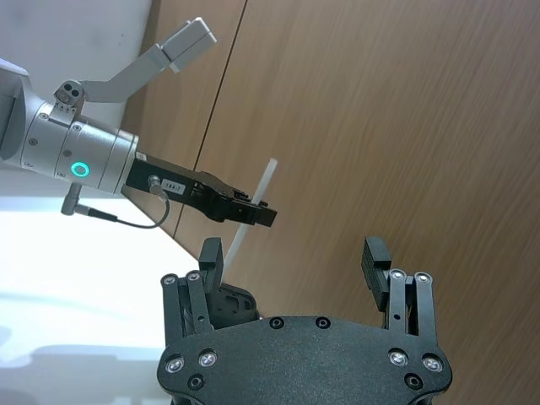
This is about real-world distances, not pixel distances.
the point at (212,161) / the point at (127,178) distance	406 millimeters
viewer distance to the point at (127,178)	286 millimeters
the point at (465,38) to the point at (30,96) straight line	457 millimeters
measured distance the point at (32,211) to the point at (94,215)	494 millimeters
